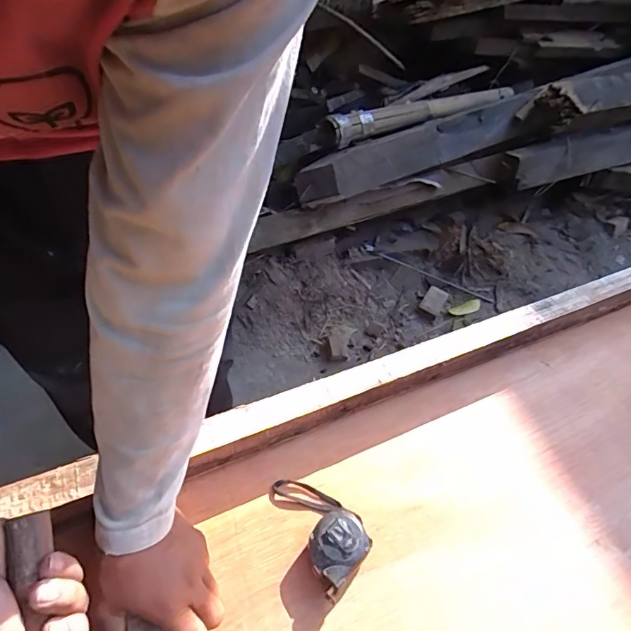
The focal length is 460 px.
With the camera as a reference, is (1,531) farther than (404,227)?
No

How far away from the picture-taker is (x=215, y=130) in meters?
0.220

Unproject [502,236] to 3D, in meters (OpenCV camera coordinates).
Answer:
(0.599, -0.251, 1.476)

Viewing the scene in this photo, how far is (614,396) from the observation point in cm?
69.6

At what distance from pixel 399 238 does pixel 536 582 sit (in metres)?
1.105

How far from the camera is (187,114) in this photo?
21.3 cm

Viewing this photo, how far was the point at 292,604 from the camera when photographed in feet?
1.512

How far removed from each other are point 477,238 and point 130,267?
4.455 feet

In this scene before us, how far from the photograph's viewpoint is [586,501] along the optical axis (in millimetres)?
567

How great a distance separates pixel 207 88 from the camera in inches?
8.16

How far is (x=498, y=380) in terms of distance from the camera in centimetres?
68.7

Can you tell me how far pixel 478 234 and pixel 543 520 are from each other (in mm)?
1093

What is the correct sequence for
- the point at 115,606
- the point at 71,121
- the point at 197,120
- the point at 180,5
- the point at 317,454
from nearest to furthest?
the point at 180,5 → the point at 197,120 → the point at 71,121 → the point at 115,606 → the point at 317,454

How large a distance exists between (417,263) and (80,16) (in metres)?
1.301

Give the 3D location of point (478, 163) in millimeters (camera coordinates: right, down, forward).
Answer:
(481, -448, 1359)

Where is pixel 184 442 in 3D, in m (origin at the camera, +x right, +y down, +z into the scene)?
(-0.111, 0.108, 0.391)

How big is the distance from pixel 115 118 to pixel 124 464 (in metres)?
0.257

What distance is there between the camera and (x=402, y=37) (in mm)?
1410

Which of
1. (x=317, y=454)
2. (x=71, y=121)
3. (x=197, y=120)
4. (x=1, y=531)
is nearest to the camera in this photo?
(x=197, y=120)

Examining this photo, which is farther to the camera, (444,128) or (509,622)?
(444,128)

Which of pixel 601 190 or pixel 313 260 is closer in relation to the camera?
pixel 313 260

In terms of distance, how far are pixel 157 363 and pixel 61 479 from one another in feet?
0.809

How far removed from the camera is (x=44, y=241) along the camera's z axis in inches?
20.05
